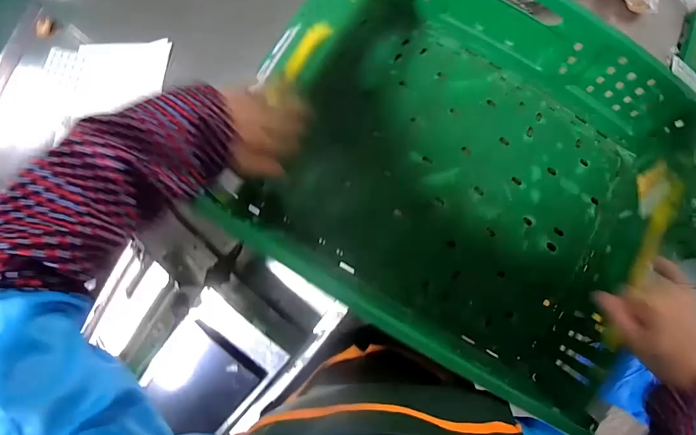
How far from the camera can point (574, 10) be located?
33.9cm

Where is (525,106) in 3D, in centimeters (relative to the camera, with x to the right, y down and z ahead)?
(27.2, -16.8, 54.7)

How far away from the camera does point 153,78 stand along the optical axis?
637 mm

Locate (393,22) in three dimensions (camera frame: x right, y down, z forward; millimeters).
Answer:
(74, -305, 568)

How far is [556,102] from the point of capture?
21.37 inches

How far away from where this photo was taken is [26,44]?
74.6cm

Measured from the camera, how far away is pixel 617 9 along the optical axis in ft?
1.80

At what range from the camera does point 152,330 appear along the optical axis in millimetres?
488

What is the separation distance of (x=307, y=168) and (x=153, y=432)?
0.42 m

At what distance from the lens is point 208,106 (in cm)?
31.8

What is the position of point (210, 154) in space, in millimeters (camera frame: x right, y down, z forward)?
(-122, -56, 335)

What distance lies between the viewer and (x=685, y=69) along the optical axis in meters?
0.49

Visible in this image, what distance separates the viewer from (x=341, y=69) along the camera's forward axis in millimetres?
580
